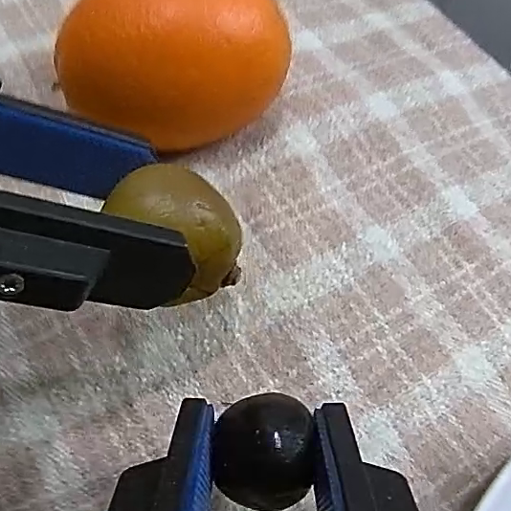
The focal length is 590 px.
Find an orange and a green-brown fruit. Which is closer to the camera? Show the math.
Orange: pixel (174, 52), depth ≈ 15.9 cm
Green-brown fruit: pixel (164, 194), depth ≈ 12.6 cm
Comparison: 12.6 < 15.9
Closer to the camera: green-brown fruit
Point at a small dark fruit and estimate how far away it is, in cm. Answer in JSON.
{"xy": [264, 436], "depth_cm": 11.1}
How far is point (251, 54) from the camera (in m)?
0.169
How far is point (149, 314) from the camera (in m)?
0.168
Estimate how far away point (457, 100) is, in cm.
22.7
